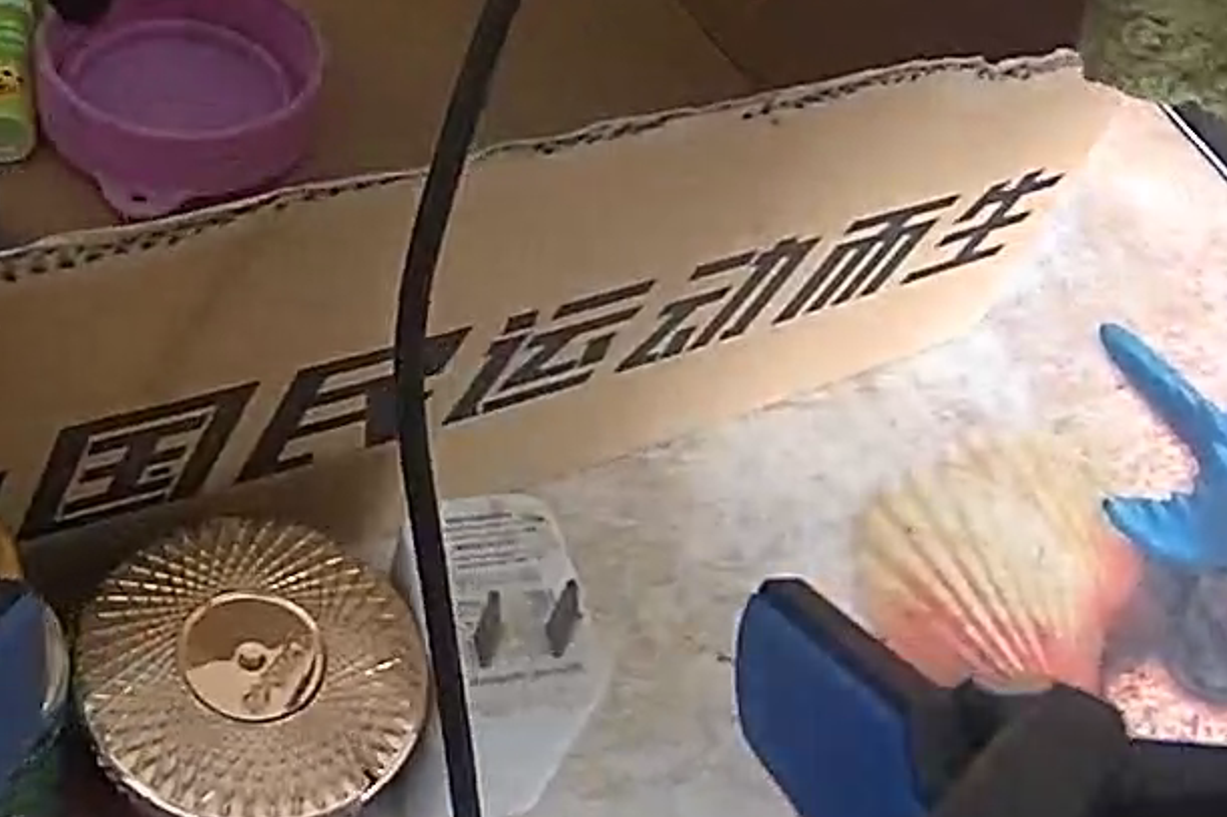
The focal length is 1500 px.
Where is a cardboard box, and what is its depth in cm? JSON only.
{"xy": [362, 332], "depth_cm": 24.2}
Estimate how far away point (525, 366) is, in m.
0.274
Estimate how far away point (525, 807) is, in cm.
26.7
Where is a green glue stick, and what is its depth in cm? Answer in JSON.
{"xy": [3, 65], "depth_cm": 36.2}
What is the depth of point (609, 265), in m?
0.260
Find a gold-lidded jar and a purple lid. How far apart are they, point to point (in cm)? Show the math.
Gold-lidded jar: at (248, 685), depth ≈ 23.1 cm
Purple lid: at (187, 91), depth ≈ 37.8 cm
Difference in the image plane ≈ 11.5 cm
Depth difference = 37.8 - 23.1 = 14.7 cm
Distance = √(difference in the image plane² + depth difference²) = √(11.5² + 14.7²) = 18.7 cm
